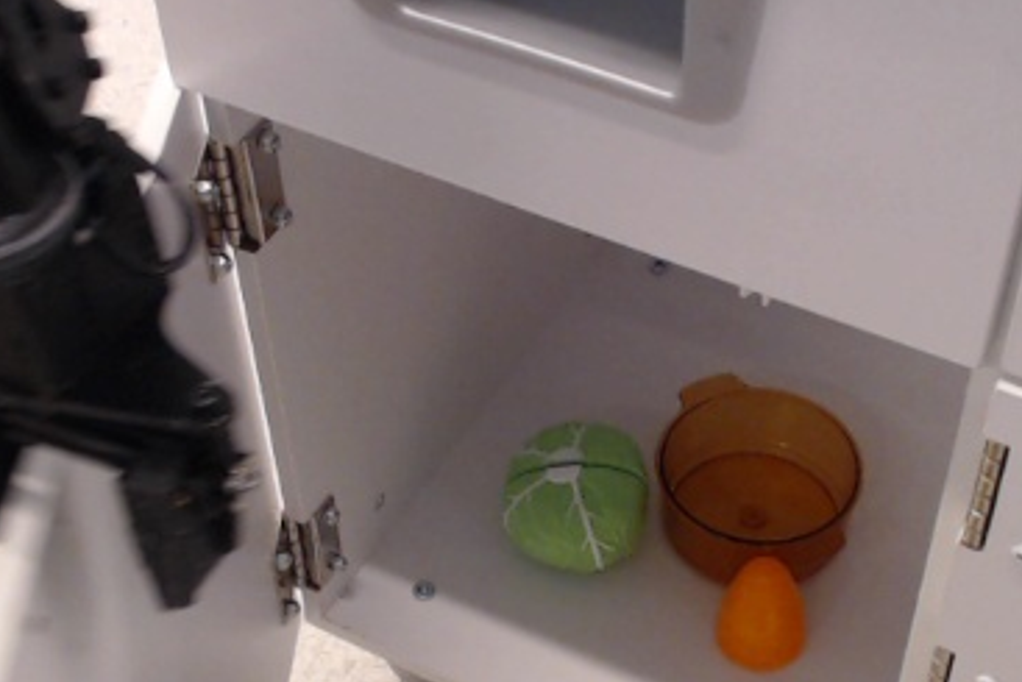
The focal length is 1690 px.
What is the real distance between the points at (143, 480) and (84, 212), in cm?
6.2
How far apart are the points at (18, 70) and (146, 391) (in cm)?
8.3
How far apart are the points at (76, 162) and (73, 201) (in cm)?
1.6
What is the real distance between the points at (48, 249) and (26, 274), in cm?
0.9
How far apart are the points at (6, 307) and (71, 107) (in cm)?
4.7
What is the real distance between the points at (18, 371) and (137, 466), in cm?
3.5
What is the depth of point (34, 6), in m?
0.341
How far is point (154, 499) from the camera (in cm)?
39.0
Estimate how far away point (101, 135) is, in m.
0.385
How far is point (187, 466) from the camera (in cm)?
39.2
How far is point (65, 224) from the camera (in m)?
0.363
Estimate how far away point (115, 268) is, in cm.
39.3
